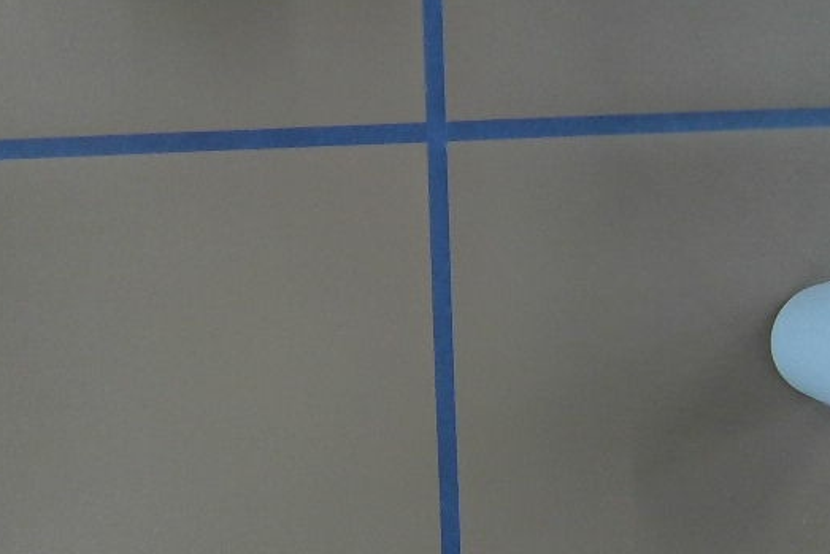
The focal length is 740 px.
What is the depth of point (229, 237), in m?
0.374
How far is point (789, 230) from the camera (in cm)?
37.8
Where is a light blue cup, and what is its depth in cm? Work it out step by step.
Position in the image: (819, 334)
Edge pixels: (818, 284), (818, 400)
Size in the image = 400 - 284 = 116 px
True size: about 5.6 cm
Distance from the camera = focal length * true size / size in the image = 740 * 5.6 / 116 = 35.7 cm
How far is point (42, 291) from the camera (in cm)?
37.4
